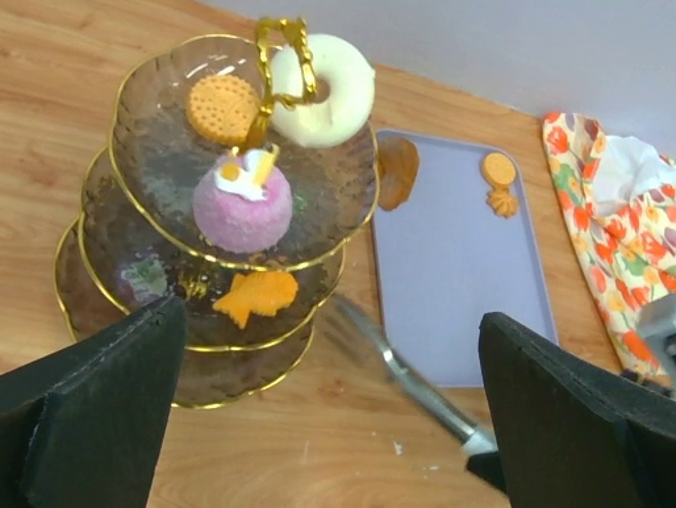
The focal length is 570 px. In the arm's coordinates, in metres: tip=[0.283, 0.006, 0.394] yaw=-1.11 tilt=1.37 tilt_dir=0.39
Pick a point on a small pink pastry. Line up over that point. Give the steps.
Small pink pastry: pixel (240, 208)
Spot straight below the gripper: (176, 469)
Error right in the picture ≈ -0.009 m, after correcting for the viewing angle (in raw pixels, the point is right of the landing spot)
Error up in the picture ≈ 0.106 m
Picture right, in the arm's axes = (cos(yaw), sin(yaw)) = (cos(-1.11), sin(-1.11)) = (0.445, -0.896)
Picture up, in the arm's axes = (-sin(yaw), cos(yaw)) = (0.896, 0.445)
Move = error right × picture right + error up × picture up = -0.009 × (0.445, -0.896) + 0.106 × (0.896, 0.445) = (0.091, 0.055) m
Goal = tip + move = (0.283, 0.006) + (0.091, 0.055) = (0.374, 0.061) m
Distance to move = √(0.091² + 0.055²) = 0.106 m
Lined up to begin with (within 0.02 m)? 0.106 ≥ 0.02, so no
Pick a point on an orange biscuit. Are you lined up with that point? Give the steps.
Orange biscuit: pixel (224, 101)
Spot straight below the gripper: (176, 469)
Error right in the picture ≈ -0.025 m, after correcting for the viewing angle (in raw pixels, the point is right of the landing spot)
Error up in the picture ≈ 0.184 m
Picture right, in the arm's axes = (cos(yaw), sin(yaw)) = (cos(-1.11), sin(-1.11)) = (0.445, -0.896)
Picture up, in the arm's axes = (-sin(yaw), cos(yaw)) = (0.896, 0.445)
Move = error right × picture right + error up × picture up = -0.025 × (0.445, -0.896) + 0.184 × (0.896, 0.445) = (0.154, 0.104) m
Goal = tip + move = (0.283, 0.006) + (0.154, 0.104) = (0.437, 0.110) m
Distance to move = √(0.154² + 0.104²) = 0.186 m
Lined up (within 0.02 m)? 0.186 ≥ 0.02, so no
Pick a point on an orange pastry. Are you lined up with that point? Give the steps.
Orange pastry: pixel (263, 290)
Spot straight below the gripper: (176, 469)
Error right in the picture ≈ 0.033 m
Error up in the picture ≈ 0.114 m
Picture right, in the arm's axes = (cos(yaw), sin(yaw)) = (cos(-1.11), sin(-1.11)) = (0.445, -0.896)
Picture up, in the arm's axes = (-sin(yaw), cos(yaw)) = (0.896, 0.445)
Move = error right × picture right + error up × picture up = 0.033 × (0.445, -0.896) + 0.114 × (0.896, 0.445) = (0.117, 0.021) m
Goal = tip + move = (0.283, 0.006) + (0.117, 0.021) = (0.400, 0.027) m
Distance to move = √(0.117² + 0.021²) = 0.119 m
Lined up (within 0.02 m)? 0.119 ≥ 0.02, so no
